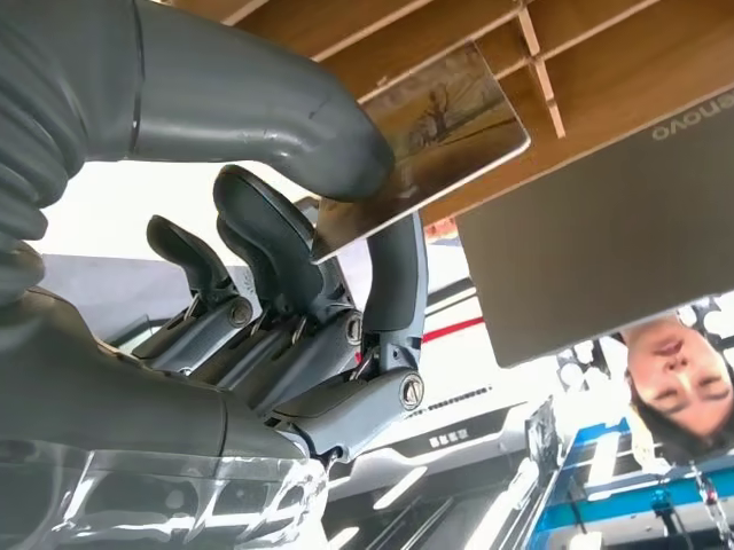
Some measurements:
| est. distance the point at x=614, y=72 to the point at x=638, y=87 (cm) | 1.4 |
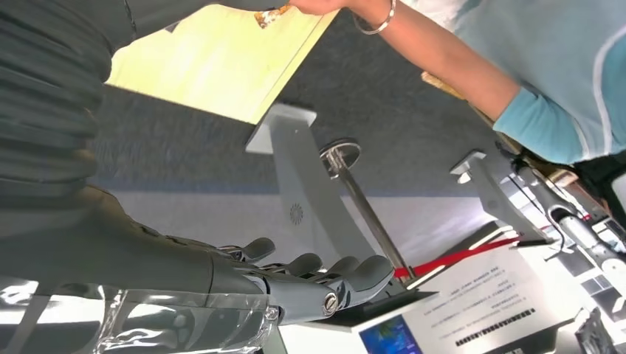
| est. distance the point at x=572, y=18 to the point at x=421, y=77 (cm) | 146.4 |
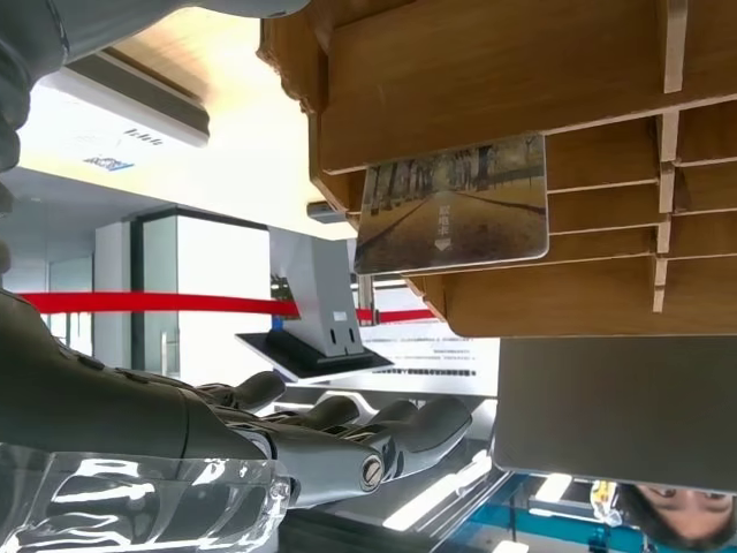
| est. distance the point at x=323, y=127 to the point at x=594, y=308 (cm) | 15.6 |
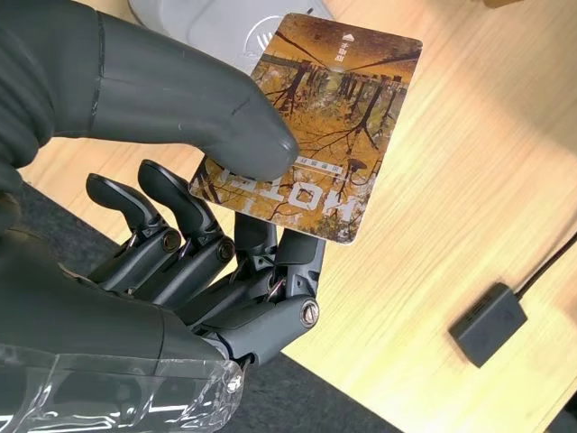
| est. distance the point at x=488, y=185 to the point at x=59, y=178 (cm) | 32.4 |
